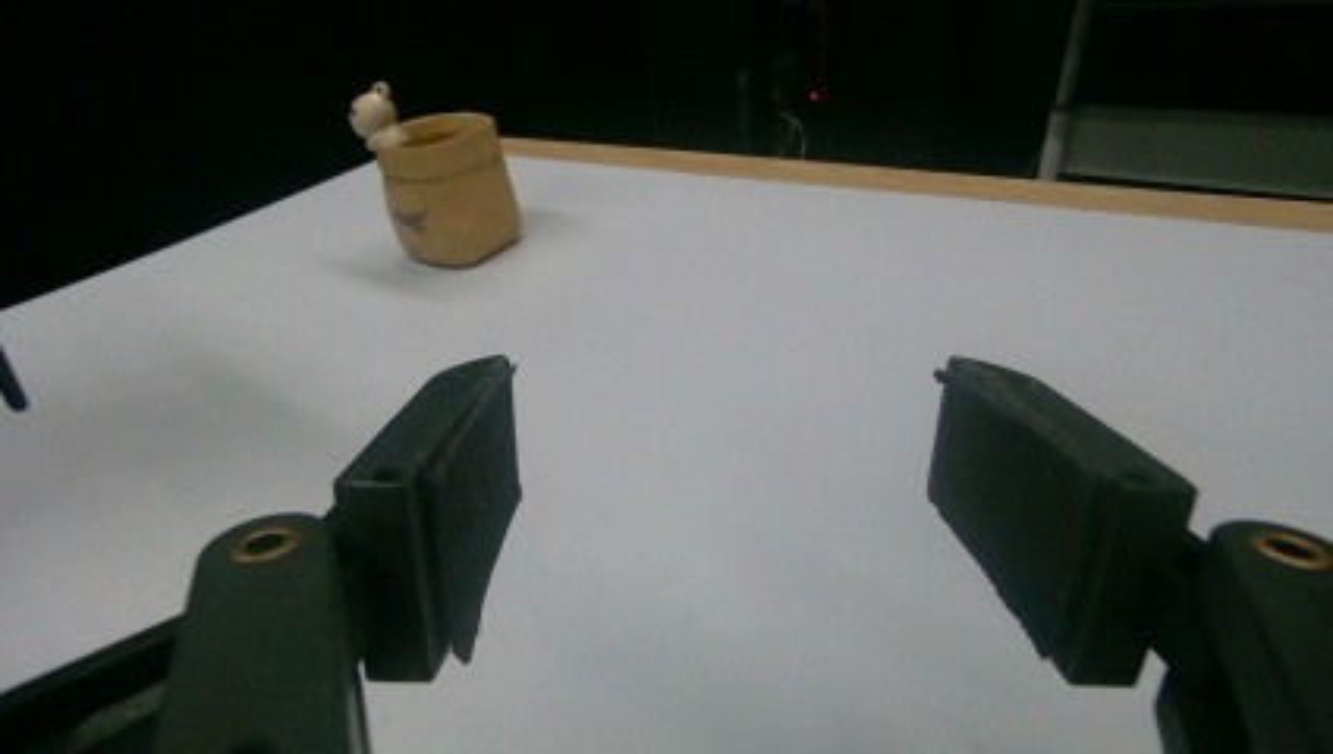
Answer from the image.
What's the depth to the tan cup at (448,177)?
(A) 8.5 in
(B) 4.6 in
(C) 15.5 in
(C) 15.5 in
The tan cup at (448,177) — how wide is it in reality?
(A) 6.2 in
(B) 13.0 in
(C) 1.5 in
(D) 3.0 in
(D) 3.0 in
